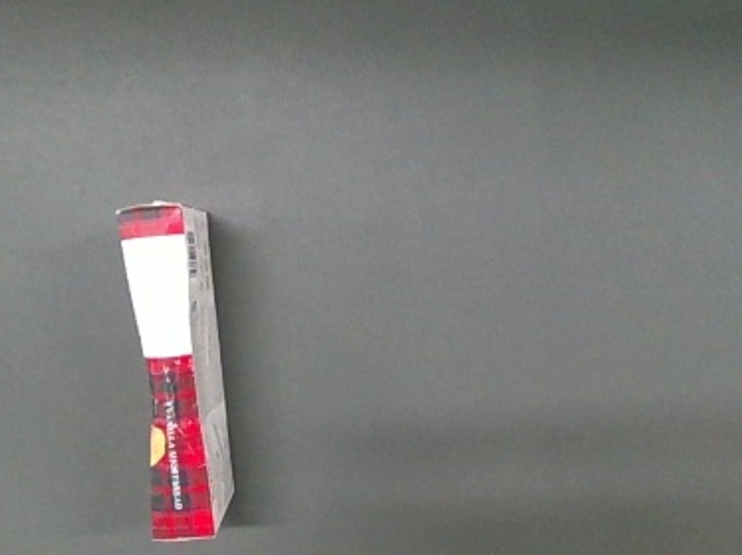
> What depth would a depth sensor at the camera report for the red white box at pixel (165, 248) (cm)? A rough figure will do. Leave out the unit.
45
